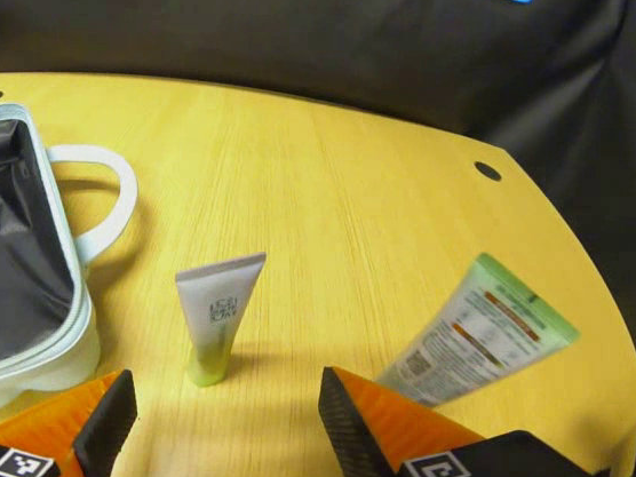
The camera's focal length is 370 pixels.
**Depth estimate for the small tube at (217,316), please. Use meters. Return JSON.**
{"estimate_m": 0.151}

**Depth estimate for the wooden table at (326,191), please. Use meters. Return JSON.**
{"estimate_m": 0.408}

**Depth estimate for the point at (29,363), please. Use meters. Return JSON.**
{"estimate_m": 0.125}

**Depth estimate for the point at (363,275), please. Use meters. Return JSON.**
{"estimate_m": 0.329}

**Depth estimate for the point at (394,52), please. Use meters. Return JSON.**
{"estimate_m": 0.522}

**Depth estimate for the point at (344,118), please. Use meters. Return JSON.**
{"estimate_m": 0.573}

